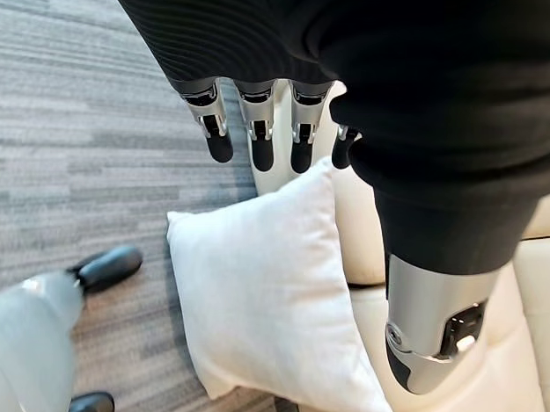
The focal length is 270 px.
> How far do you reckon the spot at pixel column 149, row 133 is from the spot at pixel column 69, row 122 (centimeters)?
15.0 cm
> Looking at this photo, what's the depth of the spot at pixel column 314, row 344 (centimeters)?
39.0 cm
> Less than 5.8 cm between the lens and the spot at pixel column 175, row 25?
Nope
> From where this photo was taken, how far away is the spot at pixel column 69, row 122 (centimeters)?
59.3 cm
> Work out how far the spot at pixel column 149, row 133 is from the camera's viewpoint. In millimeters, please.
660 mm
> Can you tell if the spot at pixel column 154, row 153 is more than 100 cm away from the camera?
Nope
